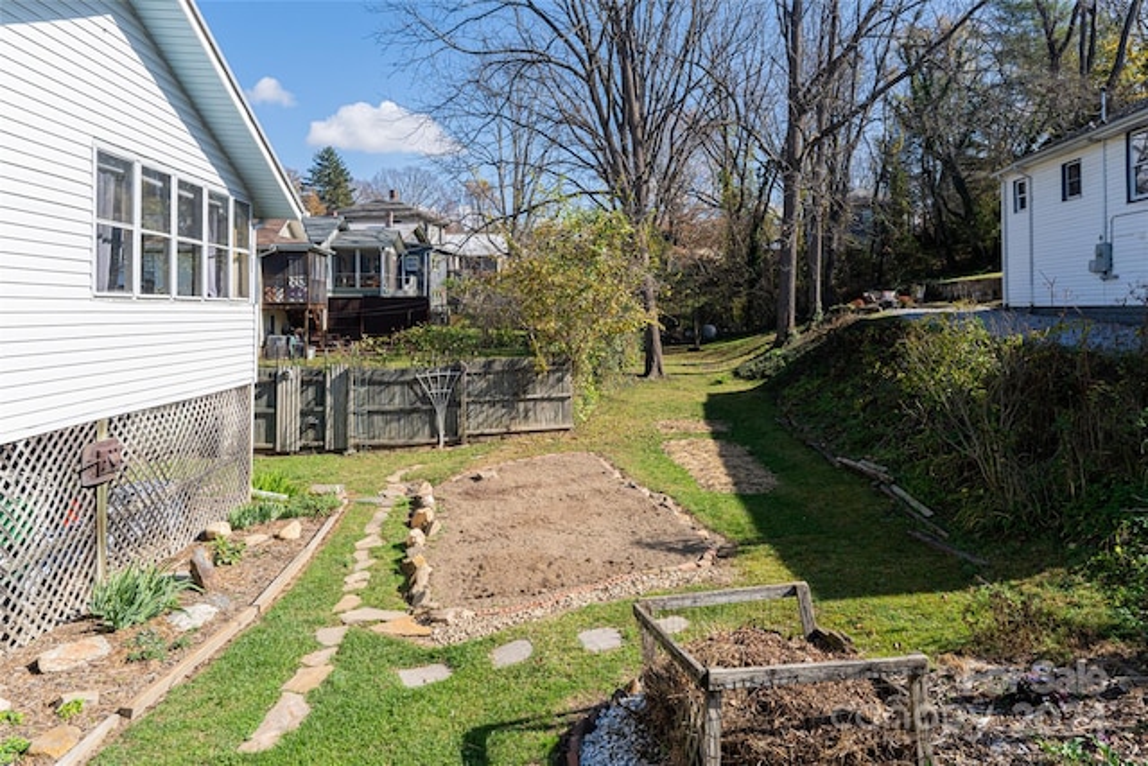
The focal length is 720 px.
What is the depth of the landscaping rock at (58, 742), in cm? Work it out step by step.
Edge pixels: (30, 755), (79, 728)
Physical size ≈ 31.4 cm
Apparent size = √((79 - 30)² + (755 - 728)²) = 56 px
Depth = focal length × physical size / apparent size = 720 × 31.4 / 56 = 403.7 cm
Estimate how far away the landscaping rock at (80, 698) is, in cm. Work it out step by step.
Edge pixels: (53, 701), (99, 698)
Physical size ≈ 28.7 cm
Apparent size = √((99 - 53)² + (701 - 698)²) = 46 px
Depth = focal length × physical size / apparent size = 720 × 28.7 / 46 = 449.2 cm
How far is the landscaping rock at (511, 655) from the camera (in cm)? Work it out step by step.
Edge pixels: (490, 659), (533, 647)
Physical size ≈ 32.4 cm
Apparent size = √((533 - 490)² + (659 - 647)²) = 45 px
Depth = focal length × physical size / apparent size = 720 × 32.4 / 45 = 518.4 cm
